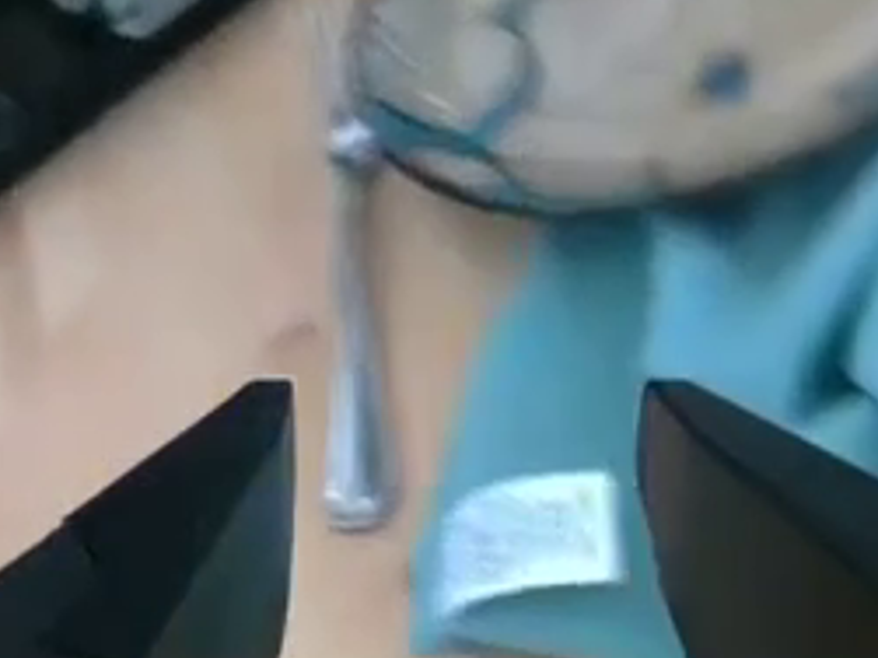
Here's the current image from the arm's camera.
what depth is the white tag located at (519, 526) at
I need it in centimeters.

approx. 22.4 cm

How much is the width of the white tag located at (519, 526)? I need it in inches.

approx. 0.9 in

